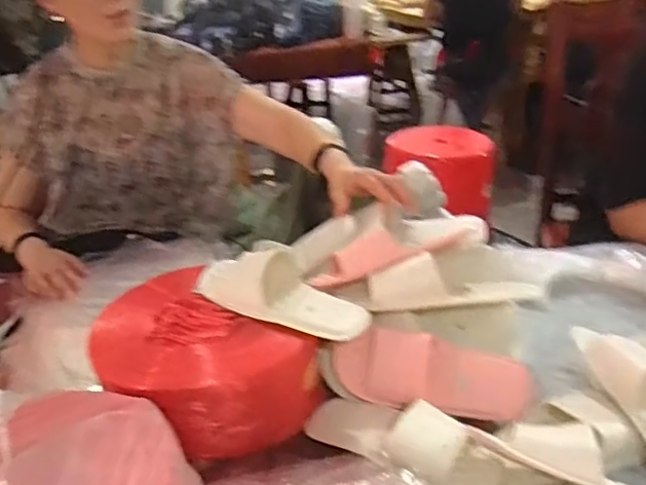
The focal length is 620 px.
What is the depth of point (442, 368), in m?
0.745
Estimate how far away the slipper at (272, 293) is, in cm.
79.1
